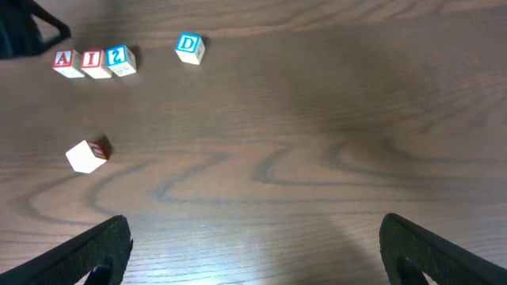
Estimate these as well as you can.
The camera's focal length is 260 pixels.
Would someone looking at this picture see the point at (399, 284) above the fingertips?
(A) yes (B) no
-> B
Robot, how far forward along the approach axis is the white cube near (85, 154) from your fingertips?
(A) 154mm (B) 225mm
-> B
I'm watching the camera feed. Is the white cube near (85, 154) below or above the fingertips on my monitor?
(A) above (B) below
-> A
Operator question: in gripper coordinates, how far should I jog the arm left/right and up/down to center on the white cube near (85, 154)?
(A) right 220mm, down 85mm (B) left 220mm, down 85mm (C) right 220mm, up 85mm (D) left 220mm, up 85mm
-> B
